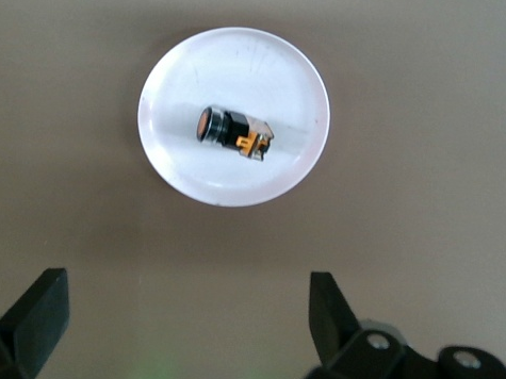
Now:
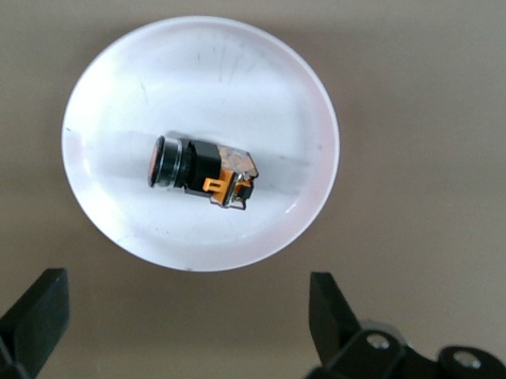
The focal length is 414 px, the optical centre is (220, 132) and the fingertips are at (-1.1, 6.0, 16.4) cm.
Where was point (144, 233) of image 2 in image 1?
[188, 176]
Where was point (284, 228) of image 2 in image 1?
[287, 177]
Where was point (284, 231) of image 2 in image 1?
[287, 180]
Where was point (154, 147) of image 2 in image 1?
[203, 114]
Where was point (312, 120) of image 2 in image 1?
[312, 103]
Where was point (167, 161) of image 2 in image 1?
[214, 124]
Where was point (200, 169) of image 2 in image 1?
[235, 130]
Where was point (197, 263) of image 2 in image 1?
[224, 200]
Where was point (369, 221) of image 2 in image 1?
[347, 177]
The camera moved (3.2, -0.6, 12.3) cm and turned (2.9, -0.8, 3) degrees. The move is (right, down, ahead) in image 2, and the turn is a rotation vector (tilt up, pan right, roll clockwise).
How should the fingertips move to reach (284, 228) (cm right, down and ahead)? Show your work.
Match in image 1: (287, 177)
Lens distortion: small
Corrected for the turn = (287, 177) rotated by (-2.9, 0.8, -3) degrees = (296, 195)
Shift in y = 195 - 228 = -33 px
Pixels from centre = 195 - 132 = 63 px
Depth = (focal length × move down - pixels from centre × move ahead) / shift = (414 × (-0.6) - 63 × 12.3) / (-33) = (-248.4 - 774.9) / (-33) = -1023.3 / (-33) = 31.0 cm
Right of the camera = (x - centre x) × depth / focal length = (284 - 220) × 31.0 / 414 = 4.8 cm
Down from the camera = (y - centre y) × depth / focal length = (228 - 132) × 31.0 / 414 = 7.2 cm
From the fingertips = (right, down, depth) - fingertips = (4.8, 7.2, 31.0) - (-1.1, 6.0, 16.4) = (5.9, 1.2, 14.6) cm
Between the fingers? no
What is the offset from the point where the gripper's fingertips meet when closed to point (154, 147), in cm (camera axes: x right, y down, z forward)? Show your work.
Match in image 1: (203, 114)
Lens distortion: small
Corrected for the turn = (203, 114) rotated by (-2.9, 0.8, -3) degrees = (208, 136)
Shift in x = 208 - 154 = 54 px
Pixels from centre = 208 - 220 = -12 px
Depth = (focal length × move right - pixels from centre × move ahead) / shift = (414 × 3.2 - (-12) × 12.3) / 54 = (1324.8 - (-147.6)) / 54 = 1472.4 / 54 = 27.3 cm
Right of the camera = (x - centre x) × depth / focal length = (154 - 220) × 27.3 / 414 = -4.4 cm
Down from the camera = (y - centre y) × depth / focal length = (147 - 132) × 27.3 / 414 = 1.0 cm
From the fingertips = (right, down, depth) - fingertips = (-4.4, 1.0, 27.3) - (-1.1, 6.0, 16.4) = (-3.3, -5.0, 10.9) cm
Between the fingers? no
